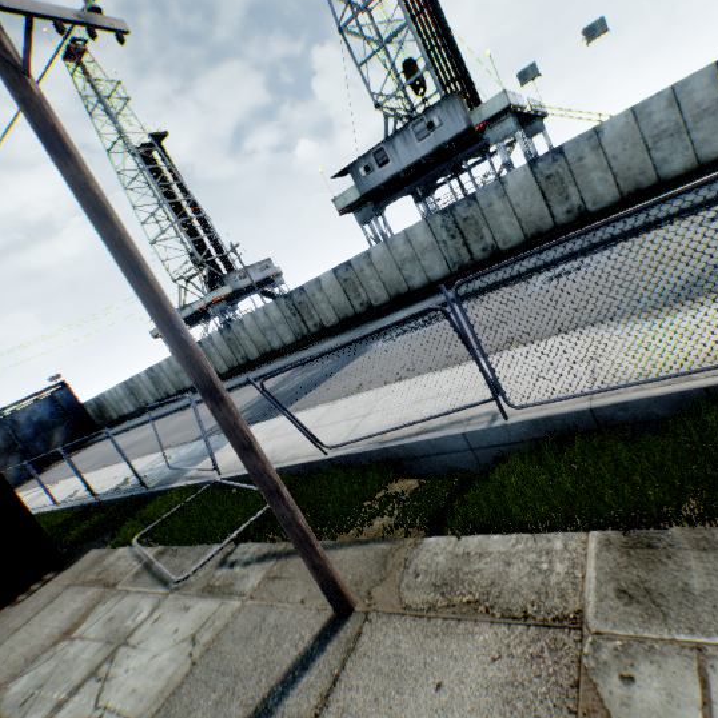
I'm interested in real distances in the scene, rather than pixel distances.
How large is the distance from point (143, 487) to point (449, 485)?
447 inches

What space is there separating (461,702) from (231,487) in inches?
306

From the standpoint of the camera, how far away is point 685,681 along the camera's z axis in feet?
8.21

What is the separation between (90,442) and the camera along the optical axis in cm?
4077

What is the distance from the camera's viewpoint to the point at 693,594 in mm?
2873

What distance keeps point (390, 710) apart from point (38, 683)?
5796 millimetres

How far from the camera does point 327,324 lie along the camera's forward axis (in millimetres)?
24801

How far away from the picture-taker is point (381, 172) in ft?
74.9

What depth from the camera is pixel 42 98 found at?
11.2 ft

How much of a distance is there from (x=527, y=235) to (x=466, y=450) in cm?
1362

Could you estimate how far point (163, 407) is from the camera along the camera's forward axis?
36.5 metres

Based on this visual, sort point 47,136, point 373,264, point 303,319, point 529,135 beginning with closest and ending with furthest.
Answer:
point 47,136 < point 373,264 < point 303,319 < point 529,135

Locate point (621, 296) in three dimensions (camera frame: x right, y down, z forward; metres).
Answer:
(5.63, -1.35, 8.79)

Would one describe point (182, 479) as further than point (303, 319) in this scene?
No

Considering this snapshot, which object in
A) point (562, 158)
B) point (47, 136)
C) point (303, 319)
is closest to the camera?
point (47, 136)

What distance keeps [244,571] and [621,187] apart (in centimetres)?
1703

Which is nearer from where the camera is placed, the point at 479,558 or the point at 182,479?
the point at 479,558

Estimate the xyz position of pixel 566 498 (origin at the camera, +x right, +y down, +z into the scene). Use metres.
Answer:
(2.16, 1.43, 4.40)

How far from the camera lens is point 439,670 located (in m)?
3.38

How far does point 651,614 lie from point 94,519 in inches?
550

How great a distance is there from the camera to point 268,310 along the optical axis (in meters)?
26.6

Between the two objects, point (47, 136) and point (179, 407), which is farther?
point (179, 407)

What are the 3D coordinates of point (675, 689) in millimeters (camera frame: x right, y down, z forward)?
(1846, 1910, 2495)
